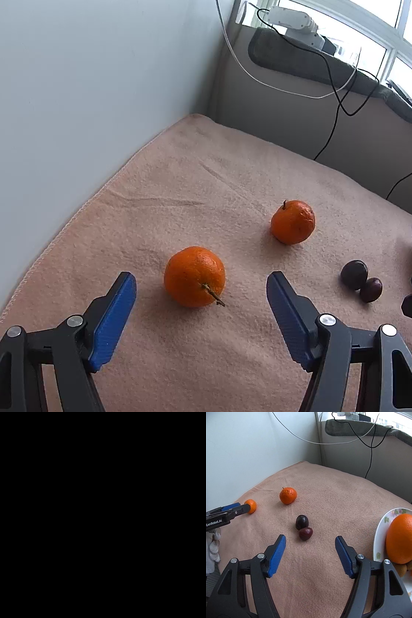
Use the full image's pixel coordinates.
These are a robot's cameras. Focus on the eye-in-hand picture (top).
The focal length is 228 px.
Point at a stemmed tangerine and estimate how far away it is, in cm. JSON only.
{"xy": [194, 277], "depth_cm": 12.3}
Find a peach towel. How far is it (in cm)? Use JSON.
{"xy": [207, 377], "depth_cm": 10.5}
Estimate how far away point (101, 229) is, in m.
0.159
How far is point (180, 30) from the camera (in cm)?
18.8
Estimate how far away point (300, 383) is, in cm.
10.7
